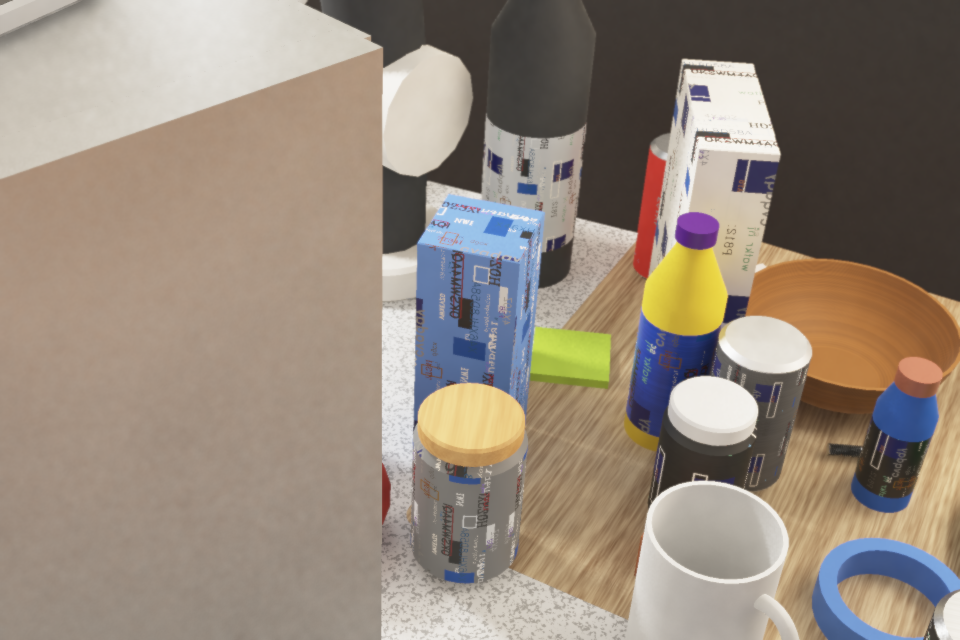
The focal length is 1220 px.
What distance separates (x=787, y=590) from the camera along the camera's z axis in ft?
2.760

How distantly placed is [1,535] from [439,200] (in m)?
0.951

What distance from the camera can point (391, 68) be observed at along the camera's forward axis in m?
0.984

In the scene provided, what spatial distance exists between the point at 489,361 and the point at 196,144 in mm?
554

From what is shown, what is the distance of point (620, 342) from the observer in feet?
3.492

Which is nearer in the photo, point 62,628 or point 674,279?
point 62,628

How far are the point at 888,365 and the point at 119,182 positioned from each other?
871 millimetres

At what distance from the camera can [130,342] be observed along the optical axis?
319 millimetres

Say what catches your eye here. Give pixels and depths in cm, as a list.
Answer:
- bottle (676, 325): 88.0 cm
- tile (570, 357): 103.0 cm

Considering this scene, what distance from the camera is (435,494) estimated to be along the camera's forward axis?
785mm

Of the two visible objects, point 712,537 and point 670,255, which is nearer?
point 712,537

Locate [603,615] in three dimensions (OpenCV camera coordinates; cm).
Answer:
(8.2, 19.7, 81.6)

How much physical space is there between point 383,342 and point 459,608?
0.299 m

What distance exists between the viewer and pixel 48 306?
0.968ft

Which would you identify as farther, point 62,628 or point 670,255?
point 670,255

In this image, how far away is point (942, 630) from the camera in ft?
2.176

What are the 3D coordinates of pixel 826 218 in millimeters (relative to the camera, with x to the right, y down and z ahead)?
(416, -122, 1465)

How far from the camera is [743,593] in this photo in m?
0.699
